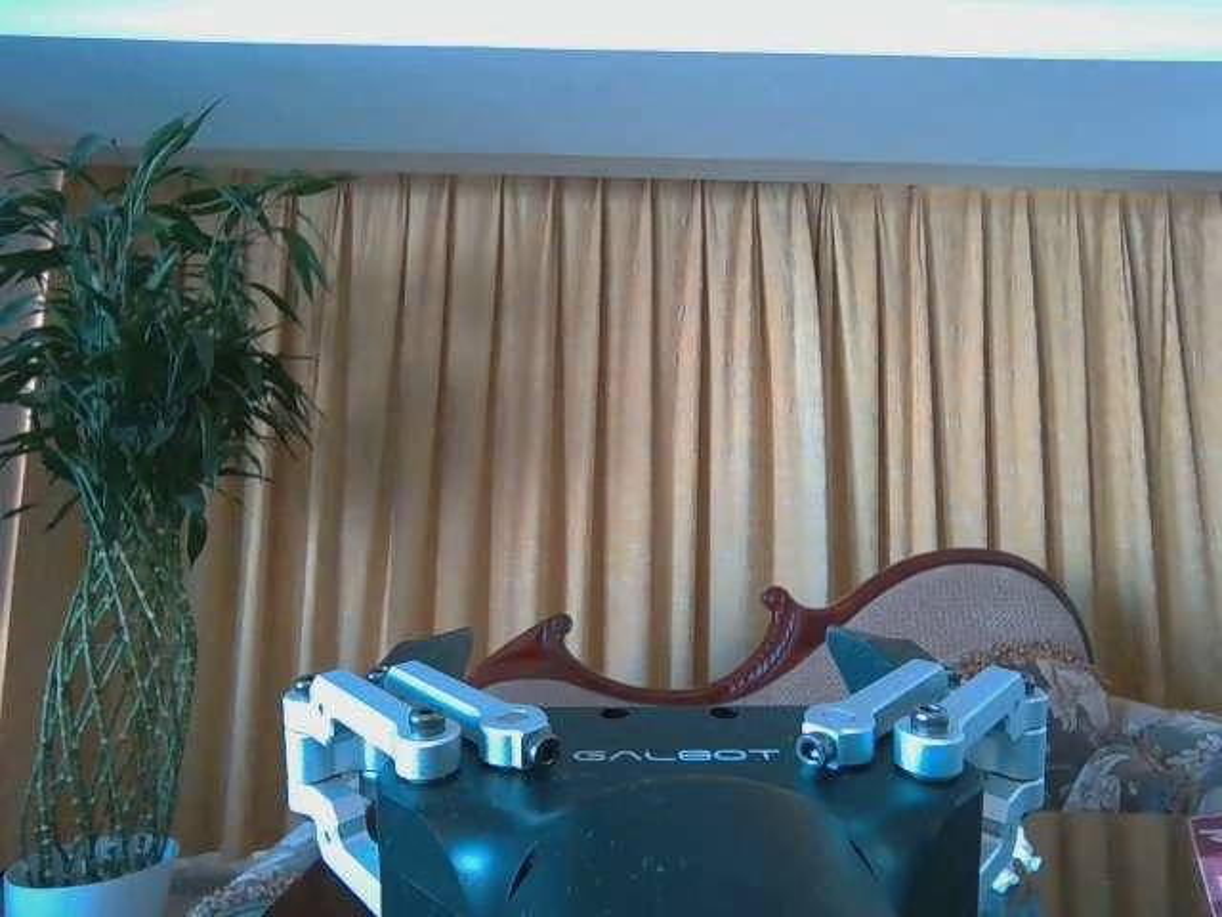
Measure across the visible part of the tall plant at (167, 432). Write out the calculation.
Real size ≈ 166.9 cm
Edge pixels: (167, 125), (167, 839)
Apparent size = 839 - 125 = 714 px
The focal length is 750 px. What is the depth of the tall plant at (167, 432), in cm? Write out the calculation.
Depth = focal length * real size / apparent size = 750 * 166.9 / 714 = 175.3 cm
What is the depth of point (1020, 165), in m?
2.344
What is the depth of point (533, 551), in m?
2.460
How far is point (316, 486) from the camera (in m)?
2.483
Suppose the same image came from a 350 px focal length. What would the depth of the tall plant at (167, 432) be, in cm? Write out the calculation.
Depth = focal length * real size / apparent size = 350 * 166.9 / 714 = 81.8 cm
